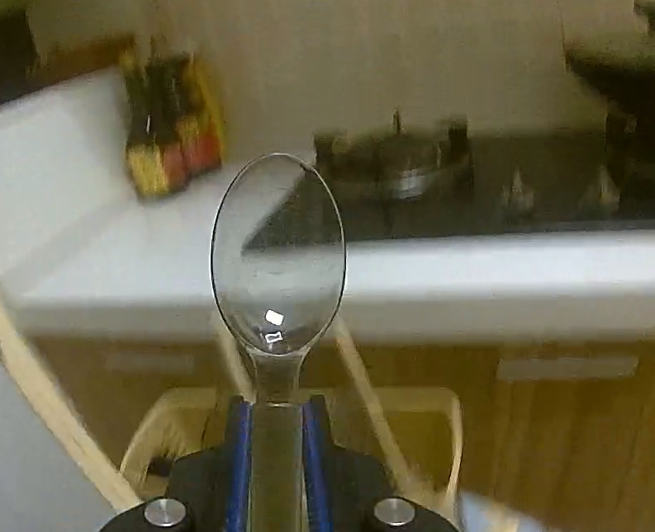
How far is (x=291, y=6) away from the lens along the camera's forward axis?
2.931 feet

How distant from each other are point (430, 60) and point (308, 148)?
31.1 cm

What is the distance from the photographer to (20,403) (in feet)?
2.050

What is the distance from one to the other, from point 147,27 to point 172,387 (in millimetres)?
781

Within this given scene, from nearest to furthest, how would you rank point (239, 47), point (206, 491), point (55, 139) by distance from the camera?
point (206, 491), point (55, 139), point (239, 47)

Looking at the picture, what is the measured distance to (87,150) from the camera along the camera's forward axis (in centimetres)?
80.3

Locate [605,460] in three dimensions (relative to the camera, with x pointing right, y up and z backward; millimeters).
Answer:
(329, -219, -498)

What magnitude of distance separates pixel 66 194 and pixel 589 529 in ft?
3.066

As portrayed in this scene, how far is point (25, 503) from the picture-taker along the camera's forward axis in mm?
598

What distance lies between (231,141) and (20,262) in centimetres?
55.2

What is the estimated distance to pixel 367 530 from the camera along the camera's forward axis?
2.97 inches

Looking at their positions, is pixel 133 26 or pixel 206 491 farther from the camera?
pixel 133 26

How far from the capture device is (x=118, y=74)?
88.1 centimetres

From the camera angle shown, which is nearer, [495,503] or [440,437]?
[440,437]

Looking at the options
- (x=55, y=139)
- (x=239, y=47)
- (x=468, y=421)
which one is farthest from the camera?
(x=239, y=47)

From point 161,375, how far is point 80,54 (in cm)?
64.8

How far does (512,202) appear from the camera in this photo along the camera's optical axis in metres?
0.525

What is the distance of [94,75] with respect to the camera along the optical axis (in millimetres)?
824

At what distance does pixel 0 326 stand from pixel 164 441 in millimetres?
187

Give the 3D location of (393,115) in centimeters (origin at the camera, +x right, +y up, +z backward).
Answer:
(13.1, 29.2, -95.7)

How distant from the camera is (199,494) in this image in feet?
0.265

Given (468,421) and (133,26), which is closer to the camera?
(468,421)

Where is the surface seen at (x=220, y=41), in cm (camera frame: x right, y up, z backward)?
(-20.9, 46.5, -95.8)
